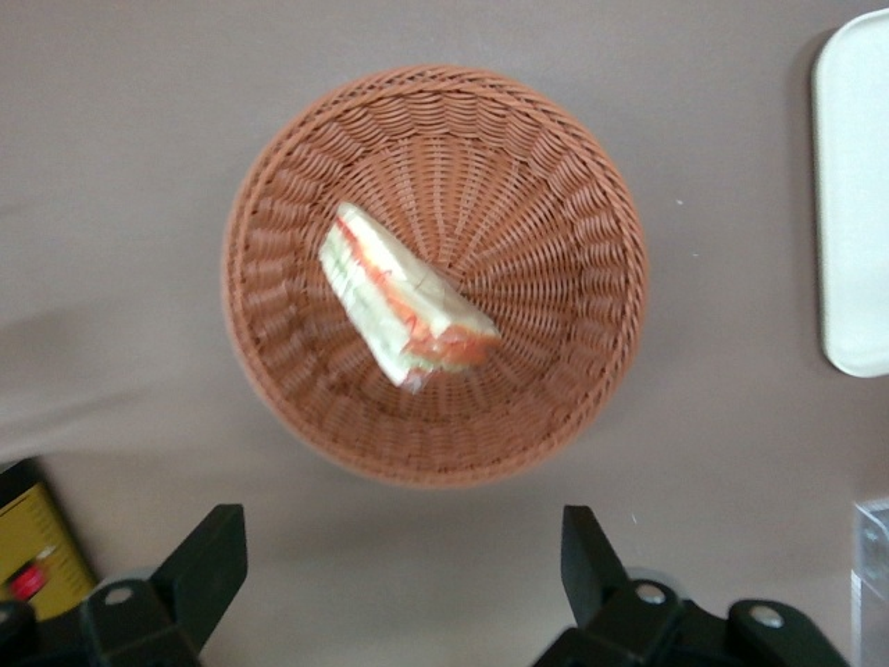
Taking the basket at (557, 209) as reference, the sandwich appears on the left side in the photo.
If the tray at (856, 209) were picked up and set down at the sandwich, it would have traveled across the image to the left.
